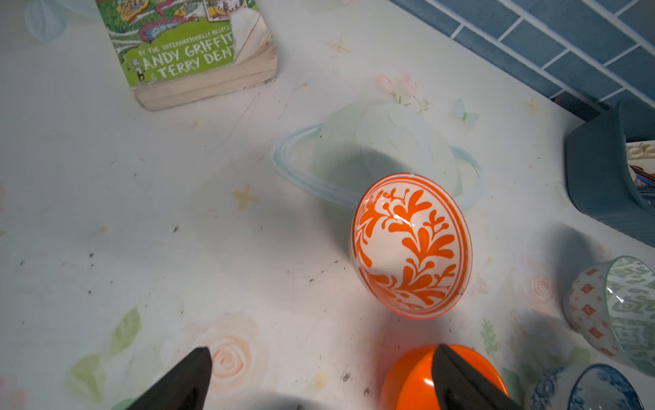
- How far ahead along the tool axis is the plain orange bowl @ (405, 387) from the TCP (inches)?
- 1.4 in
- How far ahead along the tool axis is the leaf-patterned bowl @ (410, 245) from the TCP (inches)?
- 5.4 in
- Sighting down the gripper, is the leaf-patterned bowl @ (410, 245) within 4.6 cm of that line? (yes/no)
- no
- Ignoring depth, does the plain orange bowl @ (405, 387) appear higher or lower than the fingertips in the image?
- lower
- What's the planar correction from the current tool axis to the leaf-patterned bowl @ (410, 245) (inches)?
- 3.7 in right, 1.7 in down
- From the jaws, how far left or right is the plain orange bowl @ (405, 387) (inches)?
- 2.5 in right
